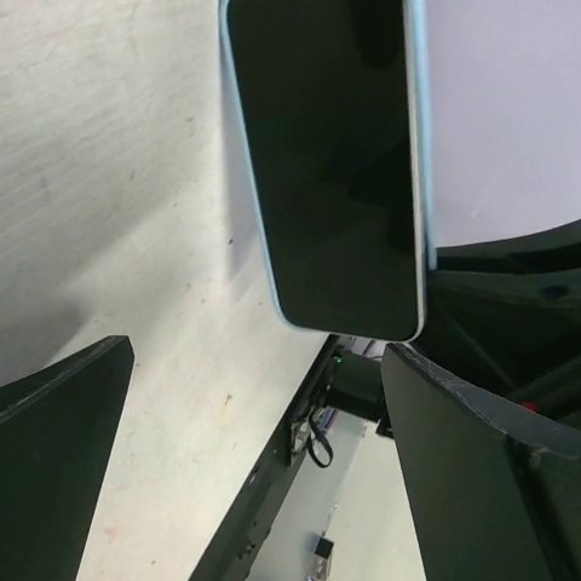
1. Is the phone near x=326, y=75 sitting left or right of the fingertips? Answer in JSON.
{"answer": "right"}
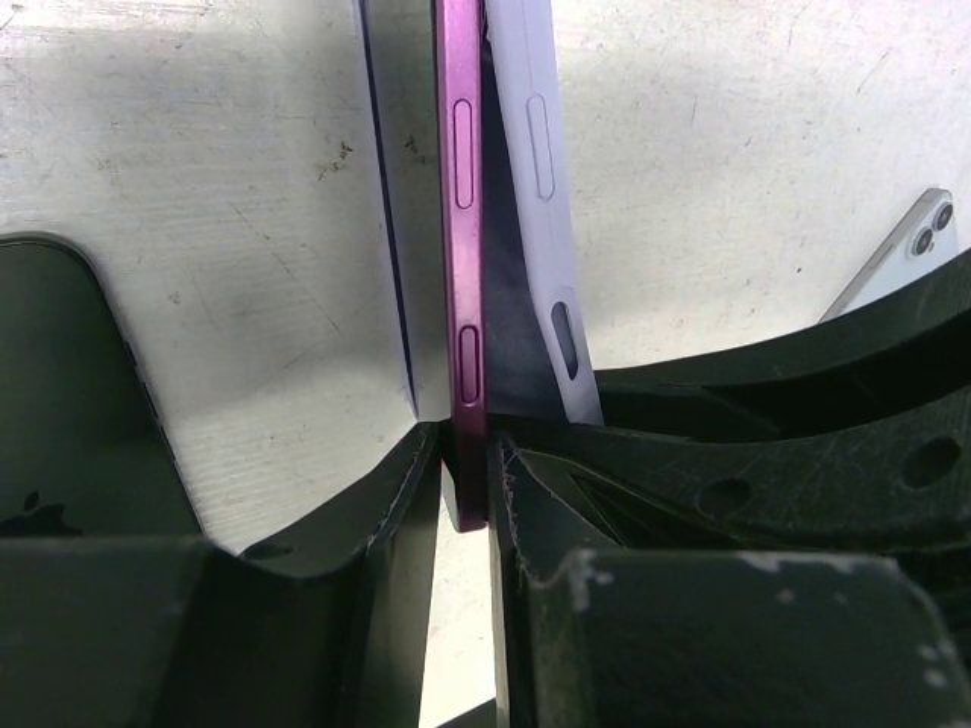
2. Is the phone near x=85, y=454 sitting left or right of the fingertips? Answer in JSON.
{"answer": "left"}
